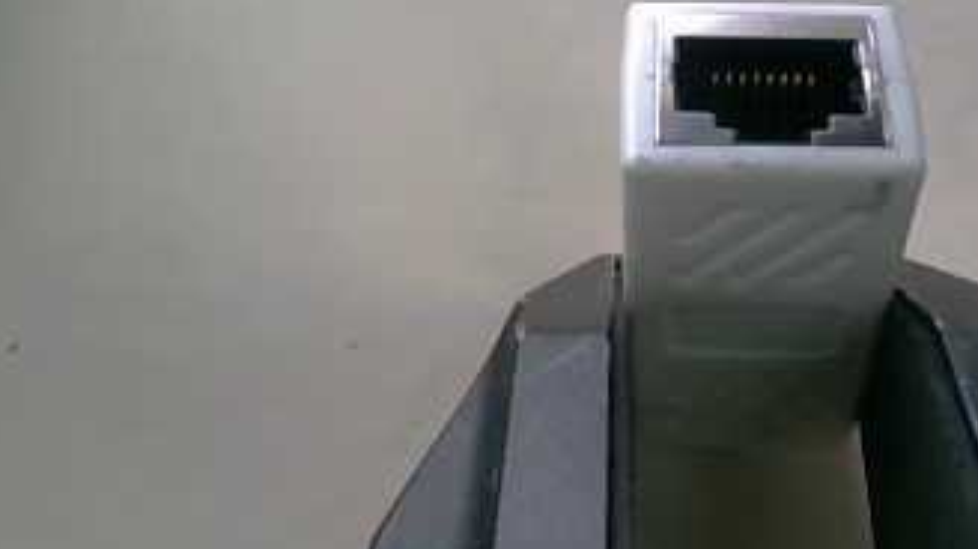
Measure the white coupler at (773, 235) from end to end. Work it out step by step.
Real span ≈ 3.6 cm
Edge pixels: (773, 4), (773, 446)
Span in the image = 446 − 4 = 442 px
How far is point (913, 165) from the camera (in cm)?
8.0
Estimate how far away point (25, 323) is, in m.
0.11
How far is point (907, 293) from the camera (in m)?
0.09
